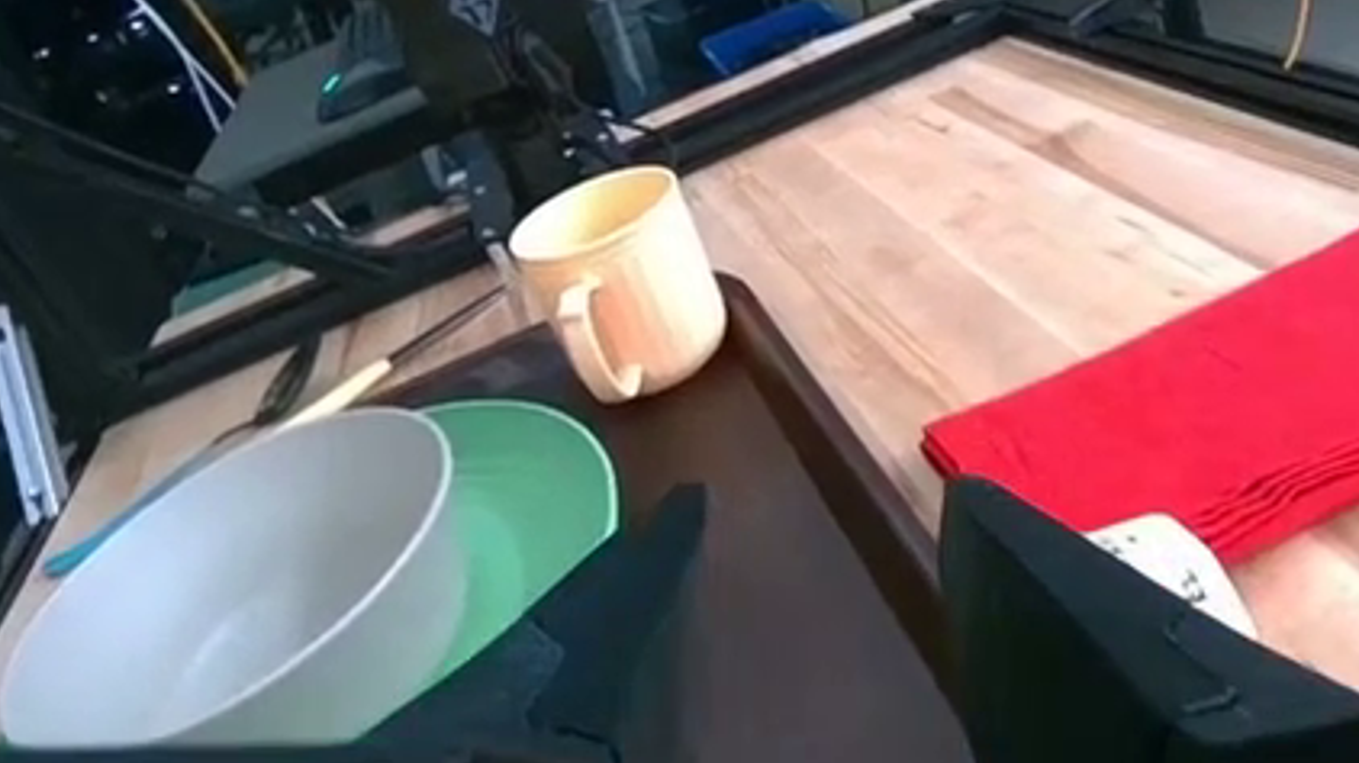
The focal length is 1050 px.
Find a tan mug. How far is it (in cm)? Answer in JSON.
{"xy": [607, 246], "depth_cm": 46.5}
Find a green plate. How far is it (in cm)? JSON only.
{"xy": [532, 478], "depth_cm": 45.6}
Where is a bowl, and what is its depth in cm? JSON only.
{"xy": [246, 626], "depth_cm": 43.9}
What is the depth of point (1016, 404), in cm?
40.5
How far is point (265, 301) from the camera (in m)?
0.790
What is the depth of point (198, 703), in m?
0.408
